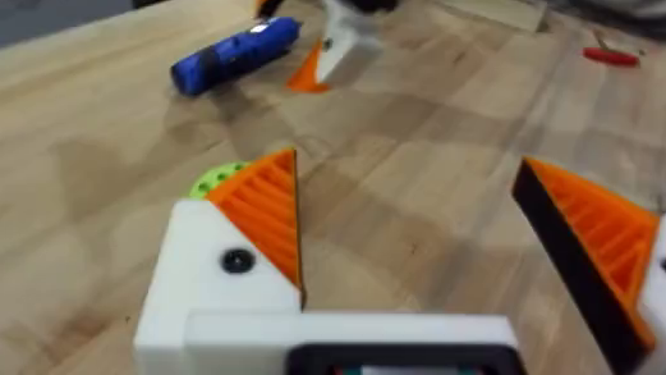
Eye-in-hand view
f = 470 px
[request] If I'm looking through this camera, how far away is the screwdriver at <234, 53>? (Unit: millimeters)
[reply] 539 mm.
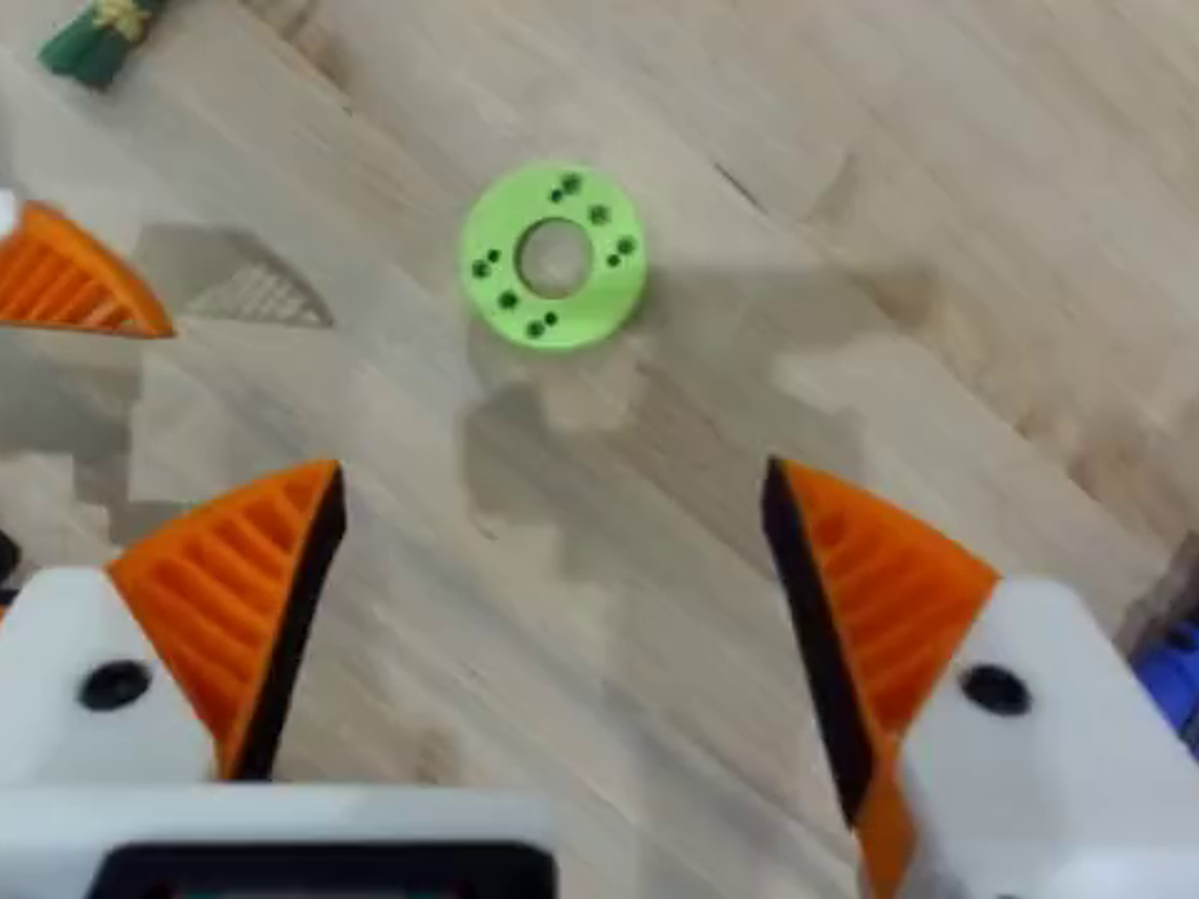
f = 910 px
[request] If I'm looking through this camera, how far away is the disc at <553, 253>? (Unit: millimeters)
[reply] 445 mm.
